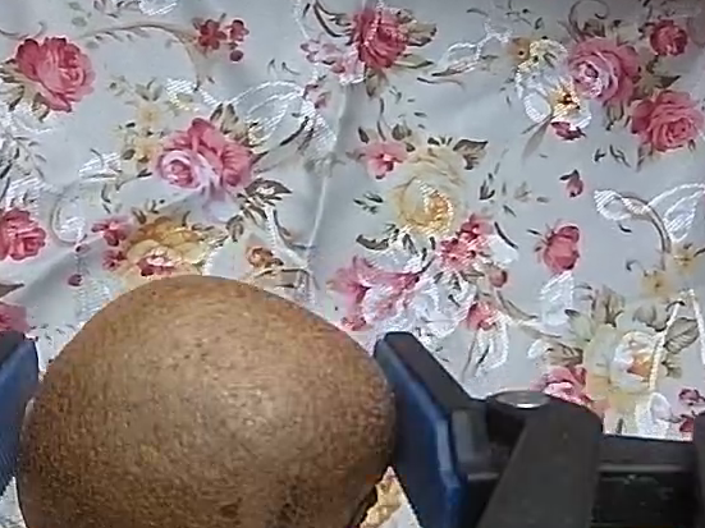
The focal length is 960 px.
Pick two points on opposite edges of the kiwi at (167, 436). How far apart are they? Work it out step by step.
Real size: about 4.6 cm
Endpoints: (44, 378), (355, 525)
Size in pixels = sqrt((355 - 44)^2 + (525 - 378)^2) = 344 px
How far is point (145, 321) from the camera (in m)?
0.124
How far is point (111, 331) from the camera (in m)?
0.125
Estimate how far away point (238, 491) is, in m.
0.109
